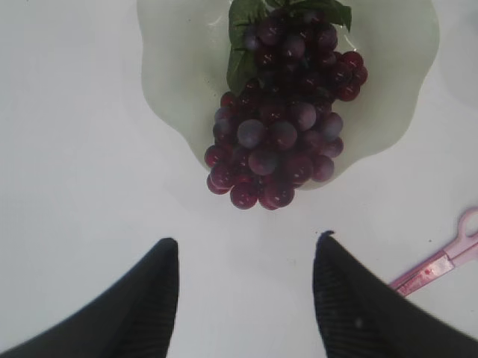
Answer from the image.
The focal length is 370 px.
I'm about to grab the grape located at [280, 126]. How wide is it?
1.6 cm
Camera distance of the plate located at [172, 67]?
28.7 cm
